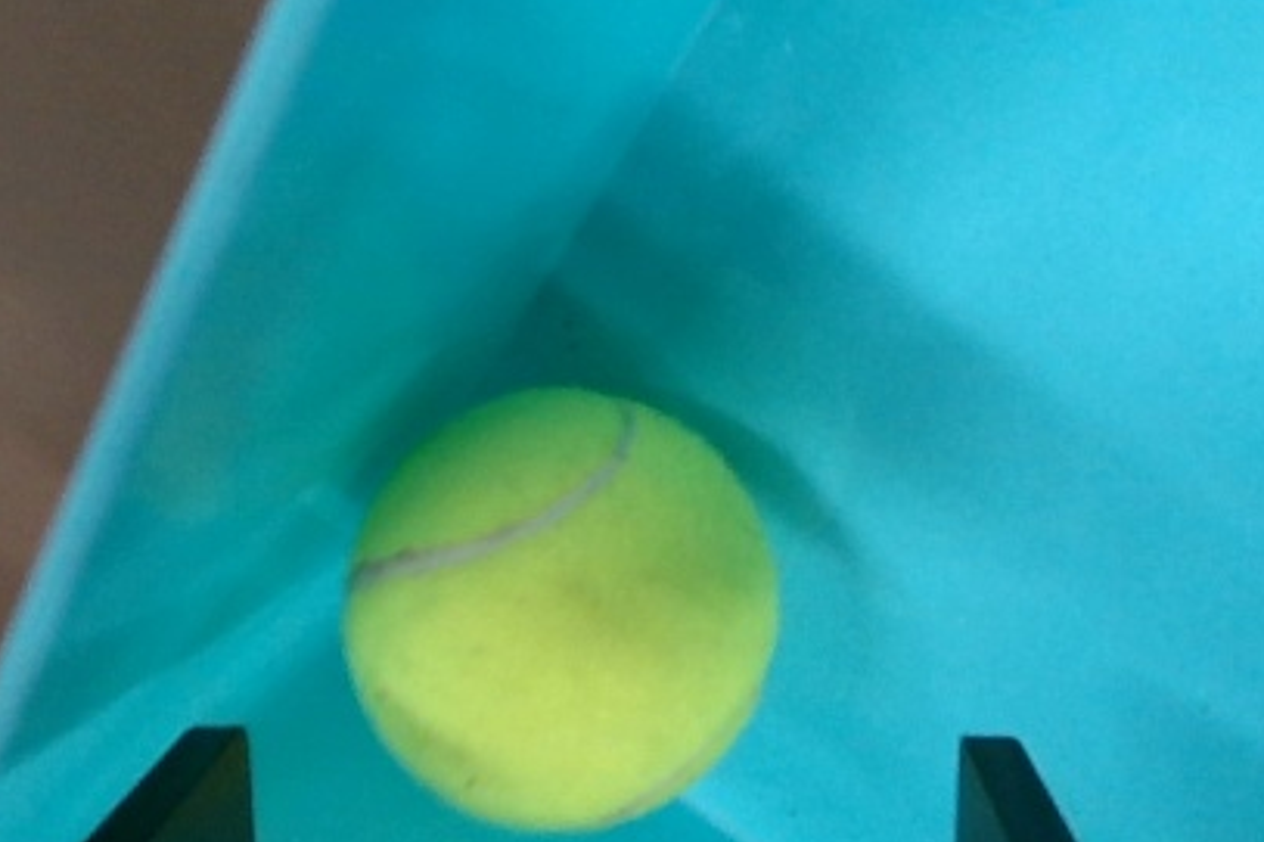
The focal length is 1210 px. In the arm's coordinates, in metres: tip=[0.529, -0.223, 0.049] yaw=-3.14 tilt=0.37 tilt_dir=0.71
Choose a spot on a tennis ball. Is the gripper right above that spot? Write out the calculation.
Tennis ball: pixel (557, 629)
Going straight down, the gripper lands at: (614, 762)
Gap right in the picture ≈ -0.007 m
Gap up in the picture ≈ 0.019 m
Picture right, in the arm's axes = (cos(yaw), sin(yaw)) = (cos(-3.14), sin(-3.14)) = (-1.000, -0.002)
Picture up, in the arm's axes = (-sin(yaw), cos(yaw)) = (0.002, -1.000)
Move = gap right × picture right + gap up × picture up = -0.007 × (-1.000, -0.002) + 0.019 × (0.002, -1.000) = (0.007, -0.019) m
Goal = tip + move = (0.529, -0.223) + (0.007, -0.019) = (0.536, -0.242) m
Distance to move = √(0.007² + (-0.019)²) = 0.02025 m
Lined up (within 0.02 m)? 0.02025 ≥ 0.02, so no
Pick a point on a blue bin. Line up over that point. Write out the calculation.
Blue bin: pixel (1048, 54)
Going straight down, the gripper lands at: (614, 762)
Gap right in the picture ≈ 0.049 m
Gap up in the picture ≈ 0.090 m
Picture right, in the arm's axes = (cos(yaw), sin(yaw)) = (cos(-3.14), sin(-3.14)) = (-1.000, -0.002)
Picture up, in the arm's axes = (-sin(yaw), cos(yaw)) = (0.002, -1.000)
Move = gap right × picture right + gap up × picture up = 0.049 × (-1.000, -0.002) + 0.090 × (0.002, -1.000) = (-0.049, -0.090) m
Goal = tip + move = (0.529, -0.223) + (-0.049, -0.090) = (0.480, -0.313) m
Distance to move = √((-0.049)² + (-0.090)²) = 0.102 m
Lined up before moving (within 0.02 m)? 0.102 ≥ 0.02, so no
